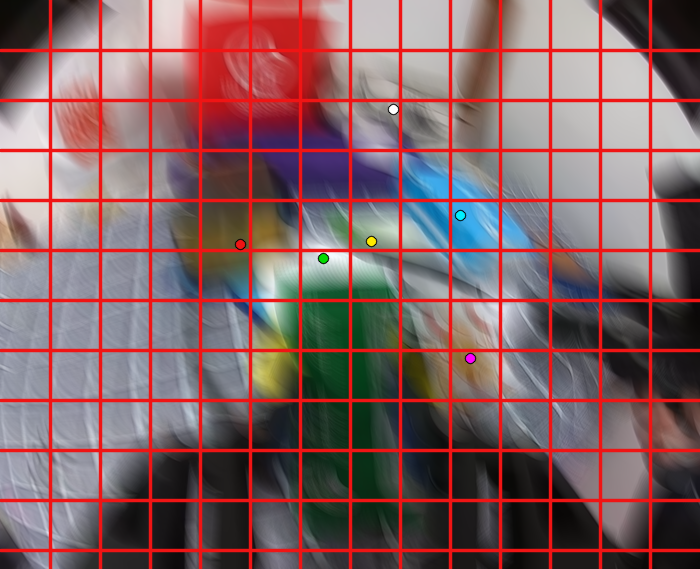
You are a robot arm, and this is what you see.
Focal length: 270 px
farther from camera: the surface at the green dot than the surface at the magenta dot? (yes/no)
yes
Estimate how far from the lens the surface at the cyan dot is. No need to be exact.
22 cm
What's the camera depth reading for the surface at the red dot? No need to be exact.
18 cm
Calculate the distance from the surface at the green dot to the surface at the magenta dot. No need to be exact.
12 cm
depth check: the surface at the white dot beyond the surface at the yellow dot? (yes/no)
yes
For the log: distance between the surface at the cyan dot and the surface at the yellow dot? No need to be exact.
9 cm
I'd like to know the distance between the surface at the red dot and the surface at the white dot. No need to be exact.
44 cm
